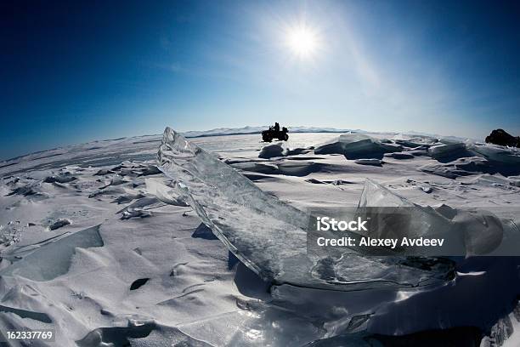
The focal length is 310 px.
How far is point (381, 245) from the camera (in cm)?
102.5
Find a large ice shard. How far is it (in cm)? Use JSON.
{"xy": [275, 227], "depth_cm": 114.9}
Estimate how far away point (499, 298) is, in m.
0.798
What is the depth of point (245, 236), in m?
1.077
